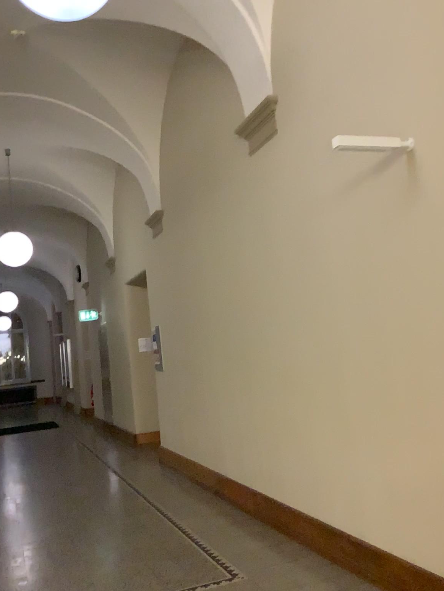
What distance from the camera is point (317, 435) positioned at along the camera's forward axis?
421 cm

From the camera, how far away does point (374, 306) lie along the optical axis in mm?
3470

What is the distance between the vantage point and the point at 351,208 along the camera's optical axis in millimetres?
3620

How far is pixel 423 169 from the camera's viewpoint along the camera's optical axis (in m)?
2.99

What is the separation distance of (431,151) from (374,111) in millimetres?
539

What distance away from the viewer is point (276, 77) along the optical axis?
4.42 meters

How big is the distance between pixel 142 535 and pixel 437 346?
3064 mm

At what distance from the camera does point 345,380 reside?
382 cm

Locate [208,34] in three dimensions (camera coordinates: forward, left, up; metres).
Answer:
(4.81, 0.11, 2.10)

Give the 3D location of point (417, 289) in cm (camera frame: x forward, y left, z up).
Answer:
(310, -100, 3)

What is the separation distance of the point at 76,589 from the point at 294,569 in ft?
4.60

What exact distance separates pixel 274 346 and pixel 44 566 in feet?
7.53

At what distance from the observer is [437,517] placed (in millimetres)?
3085

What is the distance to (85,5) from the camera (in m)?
2.45

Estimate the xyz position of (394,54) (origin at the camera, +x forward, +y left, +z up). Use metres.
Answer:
(3.12, -0.90, 1.26)

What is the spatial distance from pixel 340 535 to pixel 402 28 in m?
3.07

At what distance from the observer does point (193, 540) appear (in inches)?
184

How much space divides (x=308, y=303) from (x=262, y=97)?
1.67 m
